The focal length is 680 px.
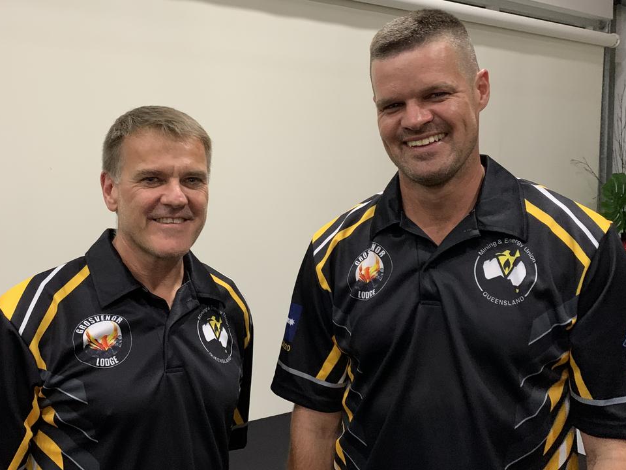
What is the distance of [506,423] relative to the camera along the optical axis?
4.05 feet

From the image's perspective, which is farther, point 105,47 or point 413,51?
point 105,47

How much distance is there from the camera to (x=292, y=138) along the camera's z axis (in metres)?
2.56

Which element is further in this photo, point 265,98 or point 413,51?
point 265,98

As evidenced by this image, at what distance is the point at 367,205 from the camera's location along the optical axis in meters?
1.45

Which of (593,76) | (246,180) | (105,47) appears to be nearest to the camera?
(105,47)

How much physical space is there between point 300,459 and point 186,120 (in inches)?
29.1

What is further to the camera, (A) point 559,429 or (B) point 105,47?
(B) point 105,47

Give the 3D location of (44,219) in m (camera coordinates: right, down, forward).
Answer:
(-0.80, -0.05, 1.97)

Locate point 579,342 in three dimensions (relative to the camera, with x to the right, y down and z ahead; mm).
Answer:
(479, 193, 1247)

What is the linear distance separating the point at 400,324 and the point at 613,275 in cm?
39

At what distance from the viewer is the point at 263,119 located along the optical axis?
246 cm

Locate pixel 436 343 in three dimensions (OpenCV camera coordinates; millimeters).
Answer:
(226, 198, 1257)

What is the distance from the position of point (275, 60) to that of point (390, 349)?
1493 mm

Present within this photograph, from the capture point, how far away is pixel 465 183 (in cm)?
131

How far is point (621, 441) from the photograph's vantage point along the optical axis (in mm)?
1249

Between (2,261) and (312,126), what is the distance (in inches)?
48.9

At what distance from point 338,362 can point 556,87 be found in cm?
261

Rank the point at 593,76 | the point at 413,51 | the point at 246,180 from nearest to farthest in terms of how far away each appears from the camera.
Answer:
the point at 413,51
the point at 246,180
the point at 593,76

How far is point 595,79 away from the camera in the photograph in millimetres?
3701

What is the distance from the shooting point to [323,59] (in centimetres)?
262

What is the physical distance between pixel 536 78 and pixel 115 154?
8.71ft

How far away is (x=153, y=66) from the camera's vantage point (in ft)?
7.09
